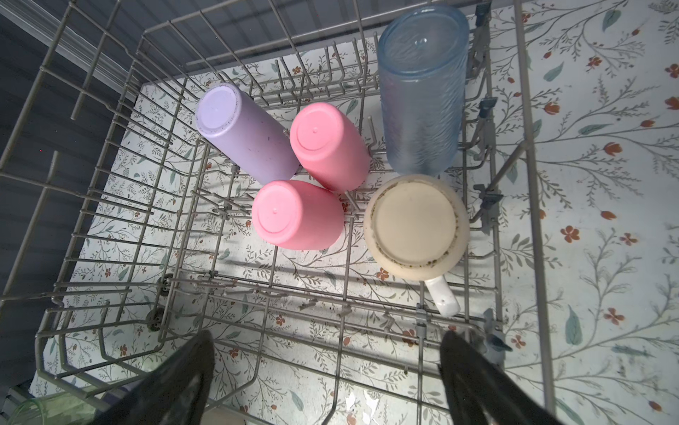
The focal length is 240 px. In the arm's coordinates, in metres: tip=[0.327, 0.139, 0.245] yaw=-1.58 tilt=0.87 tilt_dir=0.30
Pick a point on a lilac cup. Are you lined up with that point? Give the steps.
Lilac cup: pixel (244, 131)
Spot straight below the gripper: (387, 313)
Error right in the image ≈ -0.120 m
Error up in the image ≈ 0.177 m
Image right, in the arm's axes = (cos(yaw), sin(yaw)) = (cos(-1.58), sin(-1.58)) = (-0.009, -1.000)
Image up, in the arm's axes = (-sin(yaw), cos(yaw)) = (1.000, -0.009)
Move = error right × image right + error up × image up = -0.120 × (-0.009, -1.000) + 0.177 × (1.000, -0.009) = (0.178, 0.118) m
Target = tip + move = (0.327, 0.139) + (0.178, 0.118) = (0.505, 0.257) m
Distance to move = √(0.178² + 0.118²) = 0.214 m
Lined up (within 0.02 m)? 0.214 ≥ 0.02, so no
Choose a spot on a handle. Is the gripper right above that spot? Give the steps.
Handle: pixel (446, 303)
Spot straight below the gripper: (387, 313)
Error right in the image ≈ 0.060 m
Error up in the image ≈ 0.012 m
Image right, in the arm's axes = (cos(yaw), sin(yaw)) = (cos(-1.58), sin(-1.58)) = (-0.009, -1.000)
Image up, in the arm's axes = (-sin(yaw), cos(yaw)) = (1.000, -0.009)
Move = error right × image right + error up × image up = 0.060 × (-0.009, -1.000) + 0.012 × (1.000, -0.009) = (0.011, -0.060) m
Target = tip + move = (0.327, 0.139) + (0.011, -0.060) = (0.338, 0.079) m
Distance to move = √(0.011² + (-0.060)²) = 0.061 m
Lined up (within 0.02 m)? 0.061 ≥ 0.02, so no
